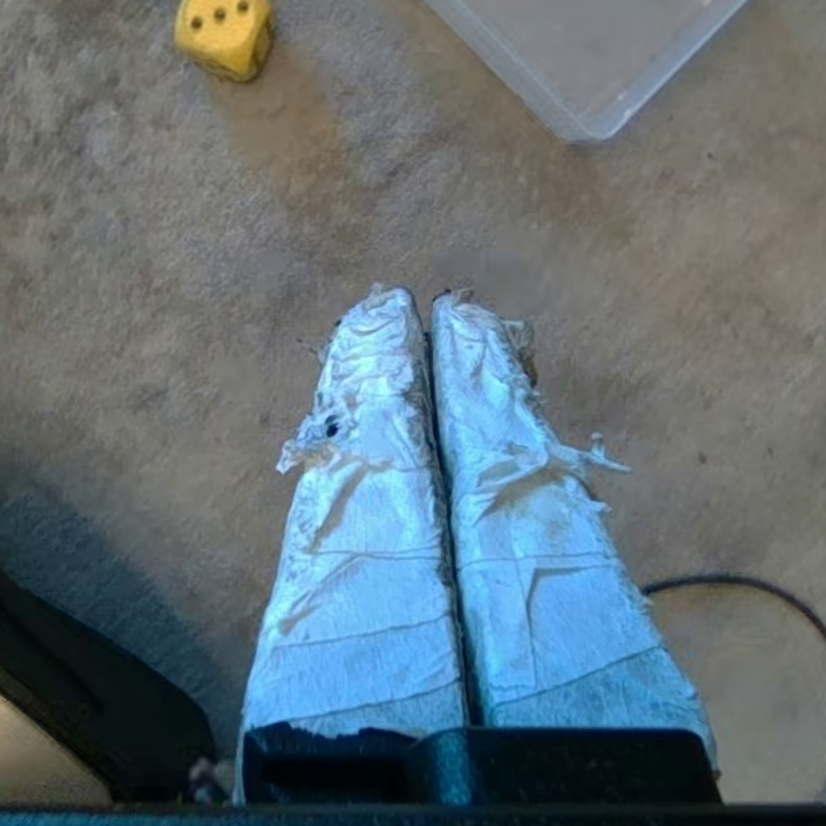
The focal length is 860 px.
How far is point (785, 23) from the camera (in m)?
0.56
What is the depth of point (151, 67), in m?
0.57
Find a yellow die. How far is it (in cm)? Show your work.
Location: (223, 23)
Edges: (180, 10), (271, 40)
Size in the image = √((271 - 180)² + (40 - 10)²) = 96 px
Actual size ≈ 5.8 cm
Distance = focal length · actual size / size in the image = 860 · 5.8 / 96 = 52.0 cm
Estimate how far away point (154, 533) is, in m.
0.59
